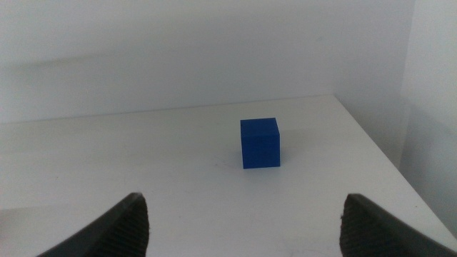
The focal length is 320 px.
Input: Any idea how wide the blue cube is?
Output: roughly 2.0 inches
